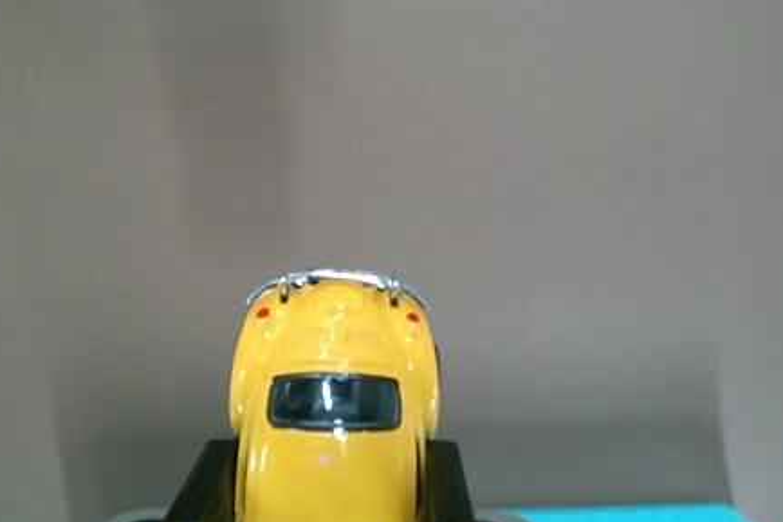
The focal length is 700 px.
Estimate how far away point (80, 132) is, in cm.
32.7
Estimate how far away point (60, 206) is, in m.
0.333
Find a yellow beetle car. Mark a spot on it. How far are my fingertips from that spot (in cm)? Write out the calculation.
Where the fingertips would meet: at (335, 483), depth ≈ 16.4 cm
Yellow beetle car: at (334, 389), depth ≈ 14.3 cm
Forward = object depth - fingertip depth = 14.3 - 16.4 = -2.1 cm
Right of the fingertips ≈ 0.1 cm
Down from the fingertips ≈ -2.7 cm
Total distance = sqrt(forward^2 + right^2 + down^2) = sqrt((-2.1)^2 + 0.1^2 + (-2.7)^2) = 3.4 cm
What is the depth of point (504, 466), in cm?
35.1
